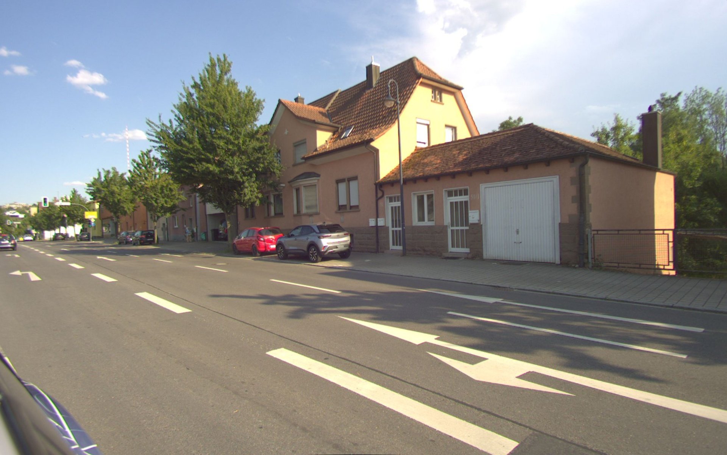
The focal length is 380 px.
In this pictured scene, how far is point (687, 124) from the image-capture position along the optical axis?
35.0 metres

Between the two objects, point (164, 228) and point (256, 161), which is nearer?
point (256, 161)

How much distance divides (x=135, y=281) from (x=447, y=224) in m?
10.6

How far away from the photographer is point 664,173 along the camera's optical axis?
16249 millimetres

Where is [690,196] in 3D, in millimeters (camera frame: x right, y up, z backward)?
(23422, 1985, -26560)

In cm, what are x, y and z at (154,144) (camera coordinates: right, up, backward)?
(-1164, 455, -2165)

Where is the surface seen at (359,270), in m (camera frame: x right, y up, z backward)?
(0.07, -1.44, -12.53)

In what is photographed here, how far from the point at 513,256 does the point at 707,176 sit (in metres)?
24.4

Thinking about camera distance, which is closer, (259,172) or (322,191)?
(322,191)

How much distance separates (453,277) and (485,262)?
2558mm

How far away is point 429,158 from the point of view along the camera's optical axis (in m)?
16.3

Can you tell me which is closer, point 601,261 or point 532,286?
point 532,286

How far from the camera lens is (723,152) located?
92.1 feet

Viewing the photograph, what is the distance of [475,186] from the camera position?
13.2 metres

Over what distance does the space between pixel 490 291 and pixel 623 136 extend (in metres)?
31.9

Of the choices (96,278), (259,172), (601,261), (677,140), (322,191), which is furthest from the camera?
(677,140)

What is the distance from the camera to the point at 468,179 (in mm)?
13428

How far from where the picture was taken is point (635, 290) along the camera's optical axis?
760 cm

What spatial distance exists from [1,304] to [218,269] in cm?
673

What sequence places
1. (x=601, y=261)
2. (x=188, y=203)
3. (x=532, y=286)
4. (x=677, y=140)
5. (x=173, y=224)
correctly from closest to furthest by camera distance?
(x=532, y=286)
(x=601, y=261)
(x=677, y=140)
(x=188, y=203)
(x=173, y=224)

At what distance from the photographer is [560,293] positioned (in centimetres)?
780

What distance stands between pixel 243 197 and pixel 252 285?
1292 cm

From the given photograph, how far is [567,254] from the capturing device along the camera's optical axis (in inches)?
431
